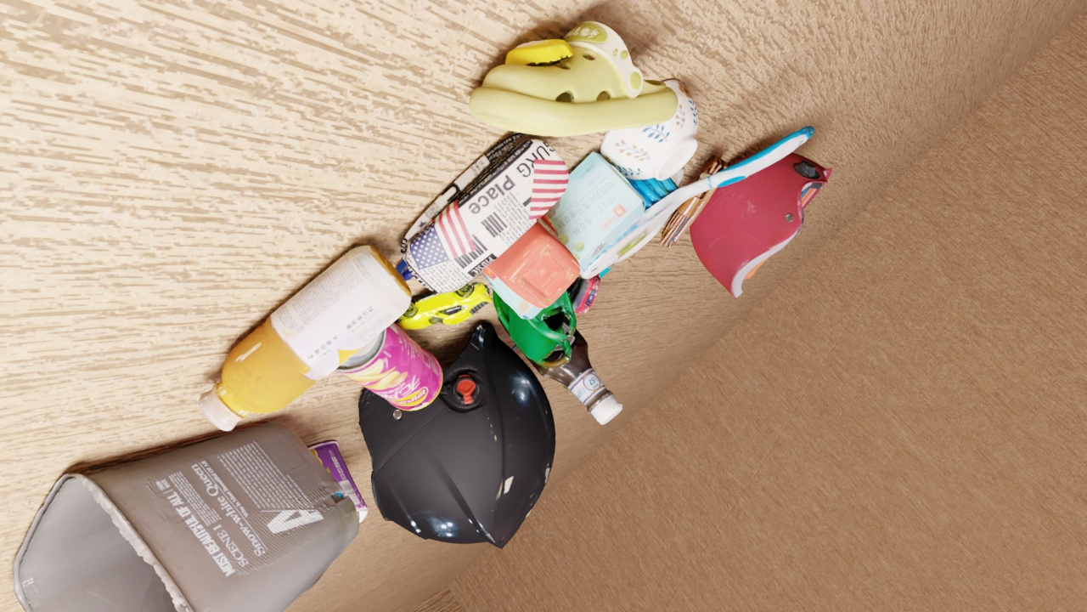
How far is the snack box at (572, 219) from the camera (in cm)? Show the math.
Edge pixels: (623, 175), (507, 303)
True size across the line of sight ≈ 18.0 cm
Size in the image = √((623 − 507)² + (303 − 175)²) = 173 px
Focal length ≈ 780 px
Depth = focal length × true size ÷ size in the image = 780 × 18.0 ÷ 173 = 81.2 cm
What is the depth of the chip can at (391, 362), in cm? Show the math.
Edge pixels: (362, 348), (429, 404)
True size across the line of sight ≈ 8.7 cm
Size in the image = √((429 − 362)² + (404 − 348)²) = 87 px
Depth = focal length × true size ÷ size in the image = 780 × 8.7 ÷ 87 = 78.0 cm
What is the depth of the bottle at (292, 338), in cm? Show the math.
Edge pixels: (207, 418), (394, 268)
True size across the line of sight ≈ 19.7 cm
Size in the image = √((394 − 207)² + (418 − 268)²) = 240 px
Depth = focal length × true size ÷ size in the image = 780 × 19.7 ÷ 240 = 64.0 cm
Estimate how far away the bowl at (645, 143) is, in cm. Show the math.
Edge pixels: (620, 172), (695, 104)
True size across the line of sight ≈ 10.5 cm
Size in the image = √((695 − 620)² + (172 − 104)²) = 101 px
Depth = focal length × true size ÷ size in the image = 780 × 10.5 ÷ 101 = 81.1 cm
